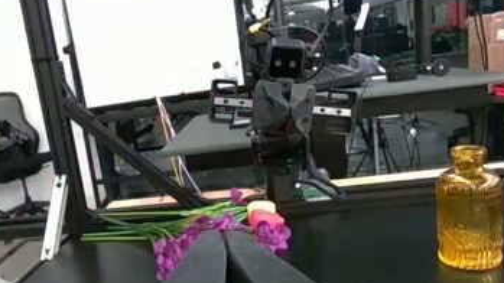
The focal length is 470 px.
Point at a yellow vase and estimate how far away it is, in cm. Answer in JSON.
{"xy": [471, 237], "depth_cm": 50.3}
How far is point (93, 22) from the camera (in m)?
3.470
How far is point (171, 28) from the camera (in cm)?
337.0
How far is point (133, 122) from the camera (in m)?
3.710
